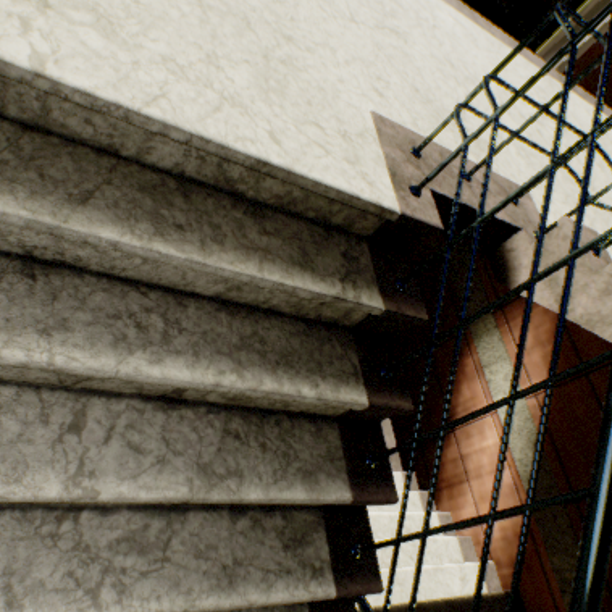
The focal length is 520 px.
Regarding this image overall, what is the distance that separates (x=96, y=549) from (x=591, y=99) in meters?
5.10

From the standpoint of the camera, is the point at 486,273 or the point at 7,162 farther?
the point at 486,273

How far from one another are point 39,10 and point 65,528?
139cm

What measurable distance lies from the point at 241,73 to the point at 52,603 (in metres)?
1.69

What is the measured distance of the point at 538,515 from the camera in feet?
15.7

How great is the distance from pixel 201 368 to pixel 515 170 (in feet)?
6.81

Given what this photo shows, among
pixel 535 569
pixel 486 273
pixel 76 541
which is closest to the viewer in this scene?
pixel 76 541

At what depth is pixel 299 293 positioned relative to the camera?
65.6 inches

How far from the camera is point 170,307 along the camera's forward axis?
154 centimetres

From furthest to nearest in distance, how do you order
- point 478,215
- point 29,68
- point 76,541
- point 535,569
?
point 535,569 > point 478,215 > point 76,541 > point 29,68

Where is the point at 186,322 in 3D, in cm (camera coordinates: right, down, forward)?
(-37, 5, 154)

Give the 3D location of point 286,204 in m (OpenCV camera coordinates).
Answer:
(-0.07, -0.33, 1.79)

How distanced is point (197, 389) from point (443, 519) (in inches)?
189

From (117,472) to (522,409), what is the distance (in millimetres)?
4651

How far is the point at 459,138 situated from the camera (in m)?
2.59

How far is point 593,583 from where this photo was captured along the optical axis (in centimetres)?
122

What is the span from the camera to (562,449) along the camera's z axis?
4800 millimetres

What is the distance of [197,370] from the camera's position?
1.47 metres

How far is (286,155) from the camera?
1.67m

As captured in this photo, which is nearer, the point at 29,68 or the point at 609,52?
the point at 29,68

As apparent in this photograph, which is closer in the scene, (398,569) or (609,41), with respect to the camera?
(609,41)

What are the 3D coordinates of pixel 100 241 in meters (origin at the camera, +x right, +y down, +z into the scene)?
(-0.53, -0.16, 1.31)

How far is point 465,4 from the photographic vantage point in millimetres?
4139
